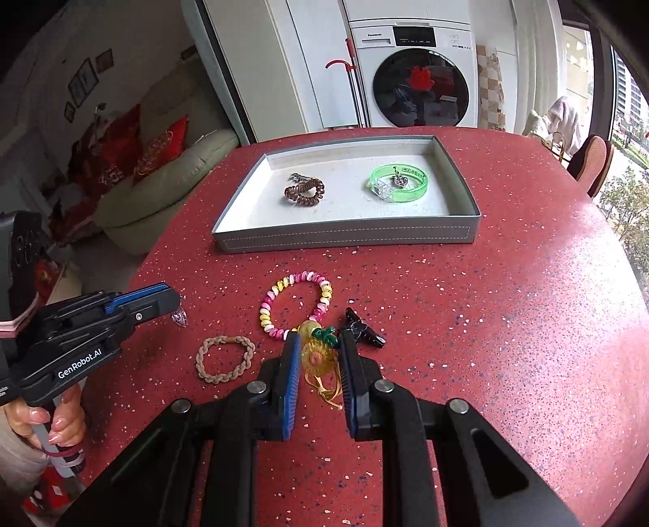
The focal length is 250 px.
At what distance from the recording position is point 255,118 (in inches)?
37.77

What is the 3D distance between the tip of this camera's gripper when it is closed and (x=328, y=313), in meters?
0.086

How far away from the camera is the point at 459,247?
0.222 meters

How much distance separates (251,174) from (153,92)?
172.9cm

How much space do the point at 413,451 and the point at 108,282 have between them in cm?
199.7

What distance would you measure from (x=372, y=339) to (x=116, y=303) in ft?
0.656

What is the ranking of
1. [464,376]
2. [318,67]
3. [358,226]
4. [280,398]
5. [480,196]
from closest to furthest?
[280,398] → [464,376] → [358,226] → [480,196] → [318,67]

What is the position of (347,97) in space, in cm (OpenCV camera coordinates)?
(15.5, -94.4, 105.6)

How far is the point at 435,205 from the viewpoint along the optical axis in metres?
0.261

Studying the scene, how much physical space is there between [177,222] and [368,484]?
1.556ft

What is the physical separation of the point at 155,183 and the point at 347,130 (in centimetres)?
94.8

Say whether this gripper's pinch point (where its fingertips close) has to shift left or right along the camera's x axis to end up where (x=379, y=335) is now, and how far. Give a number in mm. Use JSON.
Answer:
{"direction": "right", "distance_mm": 48}

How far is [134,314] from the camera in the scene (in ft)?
0.453

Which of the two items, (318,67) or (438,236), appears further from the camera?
(318,67)

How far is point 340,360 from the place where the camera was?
10.5 cm

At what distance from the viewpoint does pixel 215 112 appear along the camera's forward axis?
1.113 m

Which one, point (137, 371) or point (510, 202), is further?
point (510, 202)

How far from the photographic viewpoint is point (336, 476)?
5.13 inches

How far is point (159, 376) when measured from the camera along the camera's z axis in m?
0.210

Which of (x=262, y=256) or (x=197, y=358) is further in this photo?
(x=262, y=256)

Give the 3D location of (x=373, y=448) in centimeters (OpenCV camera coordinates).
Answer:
(3.8, 11.7, 13.8)

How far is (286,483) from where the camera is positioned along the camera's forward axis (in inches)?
5.20

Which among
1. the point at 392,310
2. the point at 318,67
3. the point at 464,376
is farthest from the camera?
the point at 318,67

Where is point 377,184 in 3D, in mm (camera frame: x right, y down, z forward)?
(75, -116, 294)

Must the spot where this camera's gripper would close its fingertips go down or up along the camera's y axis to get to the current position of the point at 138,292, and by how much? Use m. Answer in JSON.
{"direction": "up", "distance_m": 0.024}

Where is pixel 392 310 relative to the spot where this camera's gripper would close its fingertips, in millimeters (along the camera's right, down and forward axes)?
(61, -8, 72)

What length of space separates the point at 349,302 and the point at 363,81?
4.004ft
